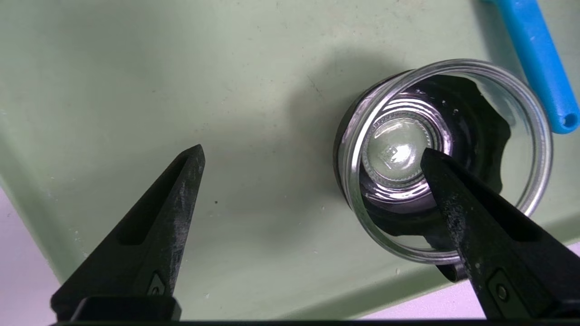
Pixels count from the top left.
Is the distance from the camera to the point at 557,298 smaller than the distance from the camera to the point at 217,251?
a. Yes b. No
a
Estimate the camera's range to the smooth green tray near 136,67.
a. 226 mm b. 359 mm c. 143 mm
c
Does the point at 447,109 fall at a range of less than 100 mm from the camera?
a. Yes b. No
b
Quick sanity check: the point at 395,54 more than 70 mm out from the camera?
a. No b. Yes
b
